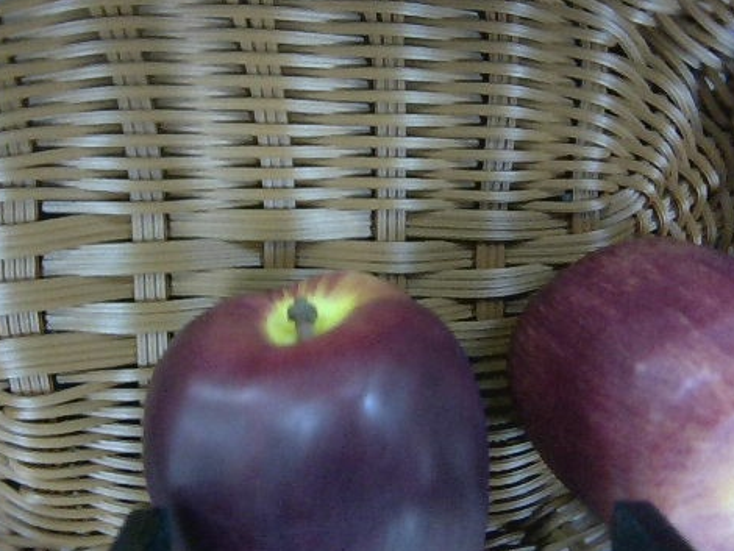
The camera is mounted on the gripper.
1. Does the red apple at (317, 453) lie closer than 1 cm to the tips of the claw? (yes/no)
No.
